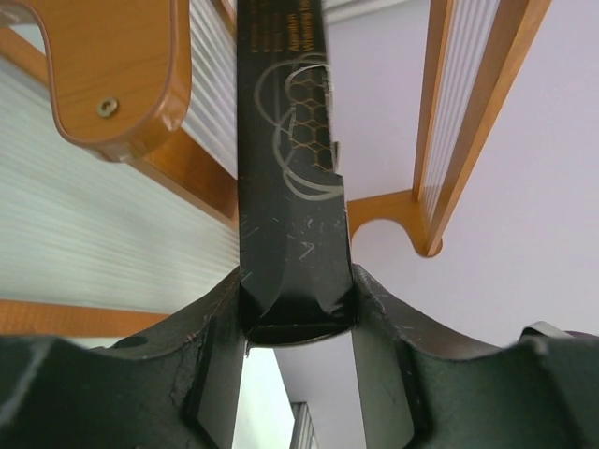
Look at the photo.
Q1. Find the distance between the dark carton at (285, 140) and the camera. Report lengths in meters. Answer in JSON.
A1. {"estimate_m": 0.124}

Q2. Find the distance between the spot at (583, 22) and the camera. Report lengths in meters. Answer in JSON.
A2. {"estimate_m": 0.510}

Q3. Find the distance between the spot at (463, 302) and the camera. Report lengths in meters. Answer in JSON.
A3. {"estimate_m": 0.672}

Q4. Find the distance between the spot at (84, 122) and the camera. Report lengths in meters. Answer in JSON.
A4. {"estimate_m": 0.105}

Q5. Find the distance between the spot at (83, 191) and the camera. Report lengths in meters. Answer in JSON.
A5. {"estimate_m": 0.276}

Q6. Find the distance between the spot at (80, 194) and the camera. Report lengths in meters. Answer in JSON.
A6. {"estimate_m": 0.272}

